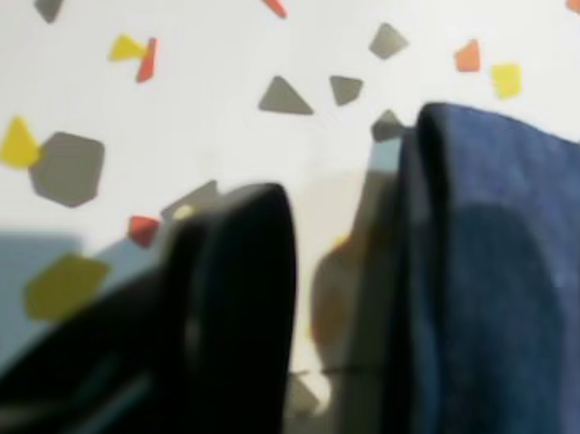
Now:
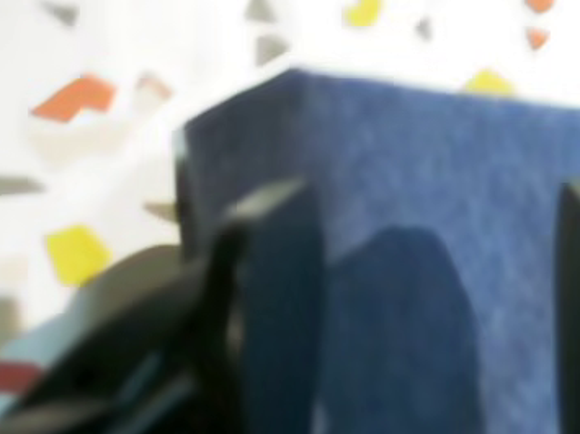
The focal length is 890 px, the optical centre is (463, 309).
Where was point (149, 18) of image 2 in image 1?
out of view
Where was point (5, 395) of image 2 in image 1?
out of view
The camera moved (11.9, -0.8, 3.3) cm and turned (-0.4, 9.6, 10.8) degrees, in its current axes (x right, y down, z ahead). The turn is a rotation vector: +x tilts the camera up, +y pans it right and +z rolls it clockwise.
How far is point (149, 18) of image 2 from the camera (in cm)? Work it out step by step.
Match in image 1: out of view, so can't triangulate
Depth ≈ 18.3 cm
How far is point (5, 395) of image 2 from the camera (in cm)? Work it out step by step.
Match in image 1: out of view, so can't triangulate
Depth ≈ 15.7 cm
